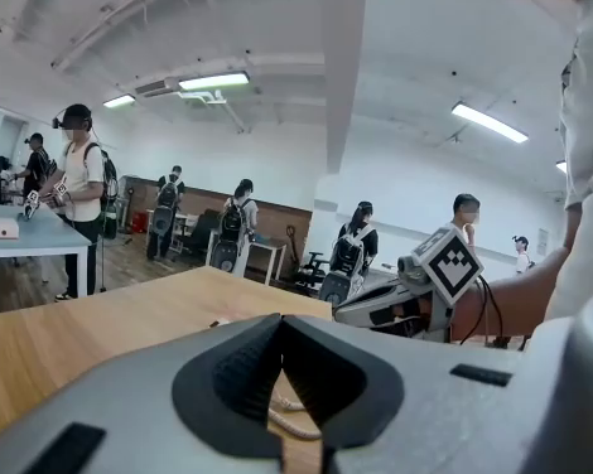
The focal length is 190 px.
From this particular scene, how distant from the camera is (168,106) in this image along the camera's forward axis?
3.137 m

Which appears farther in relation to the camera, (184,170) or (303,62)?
(184,170)

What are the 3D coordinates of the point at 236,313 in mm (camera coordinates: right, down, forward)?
(-233, 308, 710)

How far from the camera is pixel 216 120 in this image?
3585mm

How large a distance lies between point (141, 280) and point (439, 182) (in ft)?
16.327

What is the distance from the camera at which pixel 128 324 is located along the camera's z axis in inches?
16.25

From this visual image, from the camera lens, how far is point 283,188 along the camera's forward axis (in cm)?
349.0

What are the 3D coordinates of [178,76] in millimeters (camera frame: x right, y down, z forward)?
(-2116, -2963, 2406)

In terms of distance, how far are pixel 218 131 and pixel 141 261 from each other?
120.65 inches

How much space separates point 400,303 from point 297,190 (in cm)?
338.5

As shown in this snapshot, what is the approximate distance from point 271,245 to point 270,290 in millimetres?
1960

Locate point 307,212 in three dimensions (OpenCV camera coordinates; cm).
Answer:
(20.1, -45.3, 348.8)

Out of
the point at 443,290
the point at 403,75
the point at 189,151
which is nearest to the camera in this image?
the point at 443,290

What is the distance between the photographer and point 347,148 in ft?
10.447

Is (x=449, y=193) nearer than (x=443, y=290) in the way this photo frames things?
No

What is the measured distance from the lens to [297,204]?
137.03 inches

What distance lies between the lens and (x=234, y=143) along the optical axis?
140.20 inches

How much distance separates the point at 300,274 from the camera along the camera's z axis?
282.2 centimetres

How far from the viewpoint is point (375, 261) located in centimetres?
327.7

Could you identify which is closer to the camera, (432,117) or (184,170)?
(432,117)

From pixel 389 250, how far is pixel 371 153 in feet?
5.736

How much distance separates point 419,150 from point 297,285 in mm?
3314

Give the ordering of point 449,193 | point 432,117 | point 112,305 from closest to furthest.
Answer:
1. point 112,305
2. point 432,117
3. point 449,193
